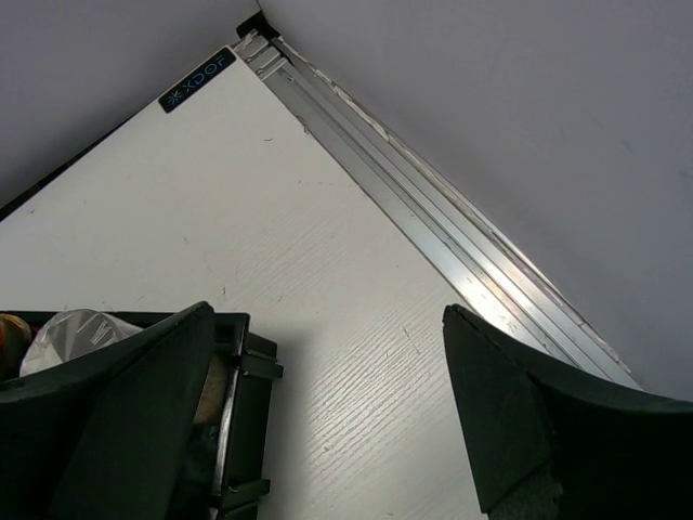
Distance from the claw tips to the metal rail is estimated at 10.8 inches.
